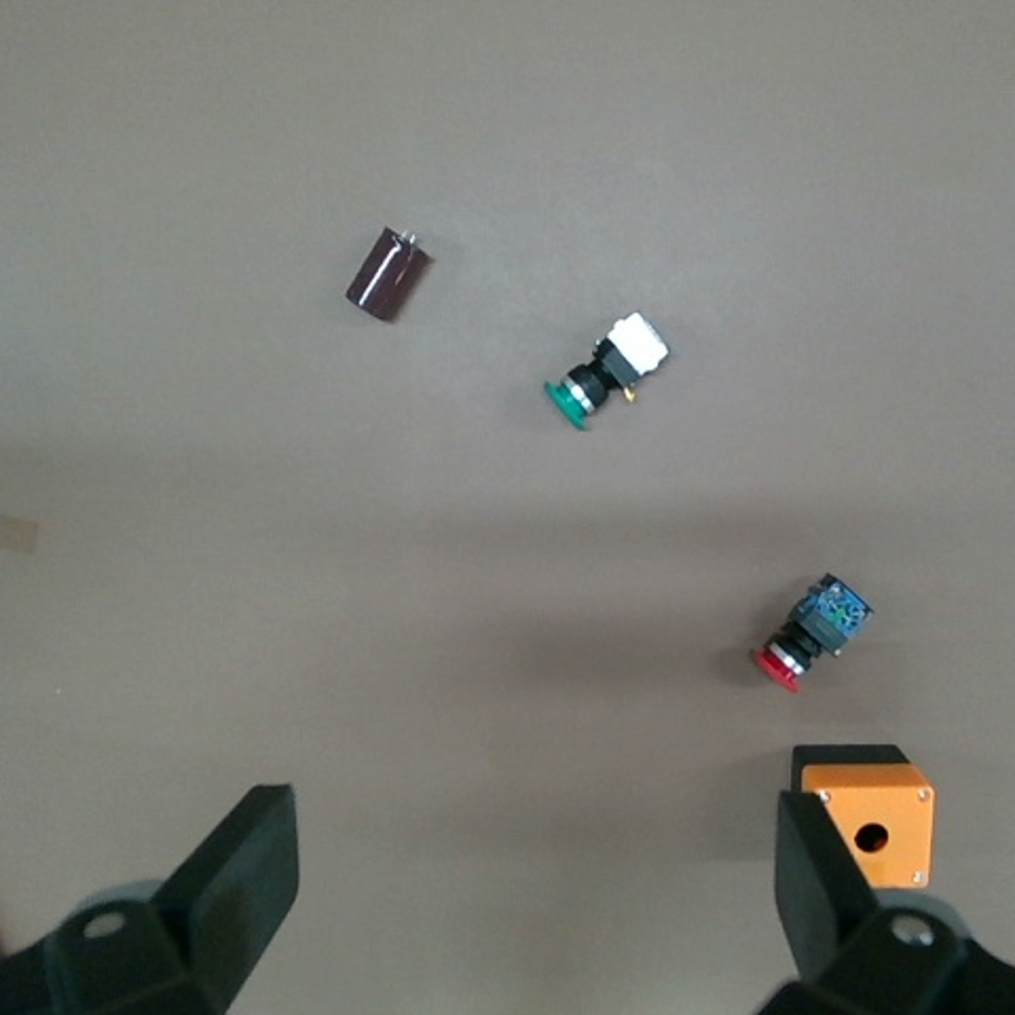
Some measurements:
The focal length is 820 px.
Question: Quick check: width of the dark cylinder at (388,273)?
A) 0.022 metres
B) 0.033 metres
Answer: B) 0.033 metres

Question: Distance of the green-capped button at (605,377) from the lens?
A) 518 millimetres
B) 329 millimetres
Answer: A) 518 millimetres

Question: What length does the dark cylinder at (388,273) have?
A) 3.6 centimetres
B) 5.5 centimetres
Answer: B) 5.5 centimetres

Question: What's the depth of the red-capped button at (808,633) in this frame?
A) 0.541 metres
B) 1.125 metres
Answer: A) 0.541 metres

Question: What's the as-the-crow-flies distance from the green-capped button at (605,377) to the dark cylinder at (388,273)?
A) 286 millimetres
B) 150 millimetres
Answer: B) 150 millimetres

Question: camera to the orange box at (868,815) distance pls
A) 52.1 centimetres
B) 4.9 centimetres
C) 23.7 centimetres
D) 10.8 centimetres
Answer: A) 52.1 centimetres

